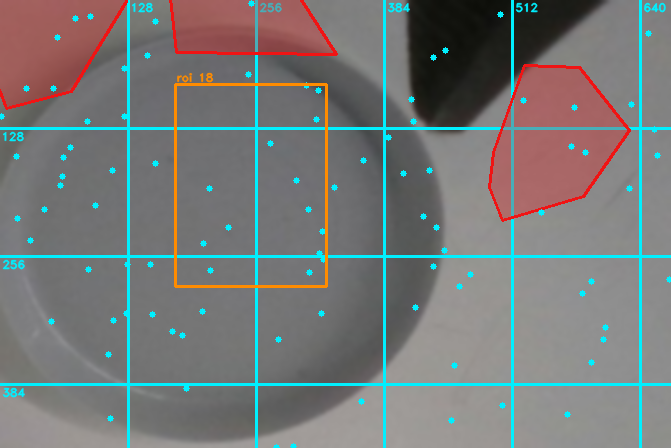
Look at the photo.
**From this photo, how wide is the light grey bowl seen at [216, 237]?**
7.2 inches.

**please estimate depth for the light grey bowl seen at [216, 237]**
17.5 inches.

